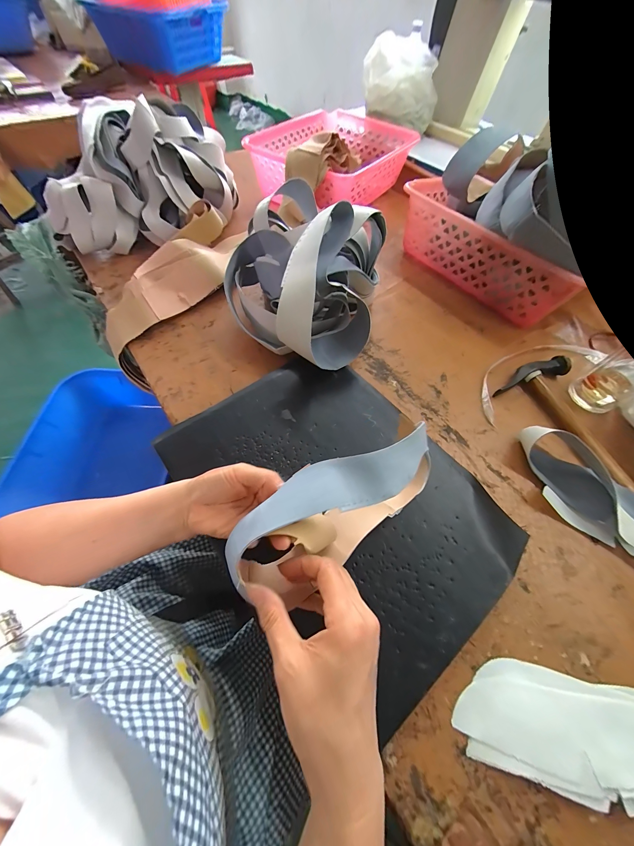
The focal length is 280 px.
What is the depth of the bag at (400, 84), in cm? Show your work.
Endpoints: (420, 21), (420, 134)
True span ≈ 33.6 cm
Span in the image = 134 - 21 = 113 px
Distance = focal length · true span / span in the image = 280 · 33.6 / 113 = 83.3 cm
